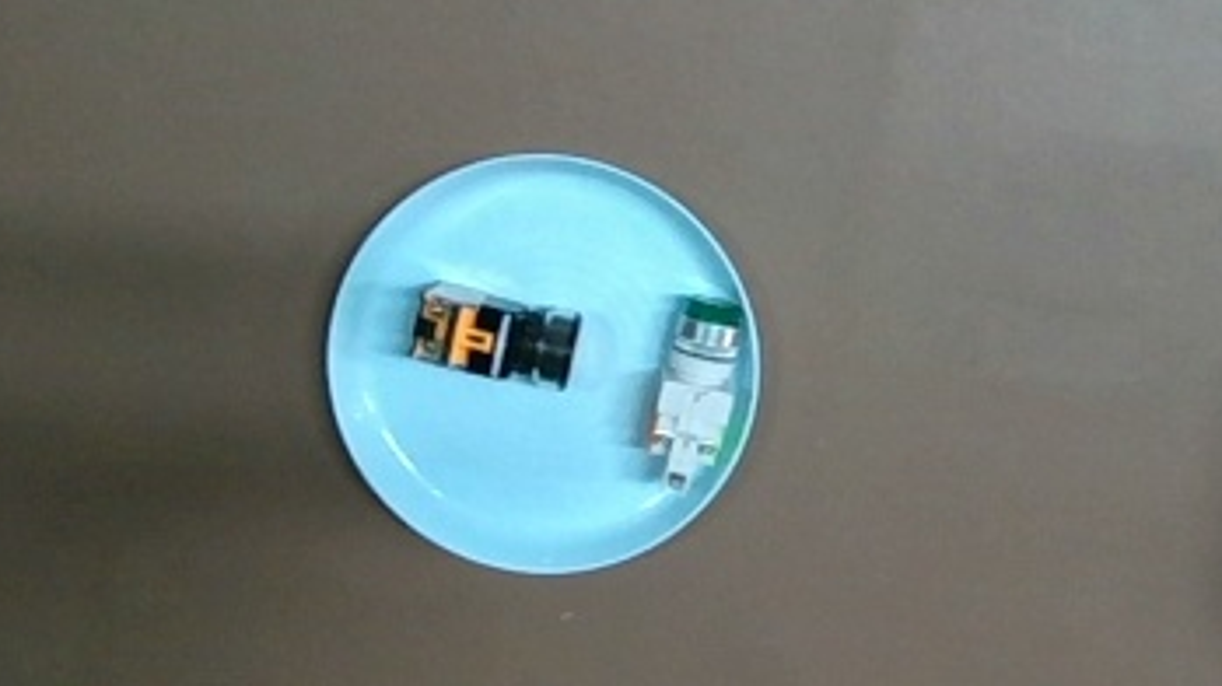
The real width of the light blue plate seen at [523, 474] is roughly 19 cm.
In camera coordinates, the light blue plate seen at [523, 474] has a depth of 61 cm.
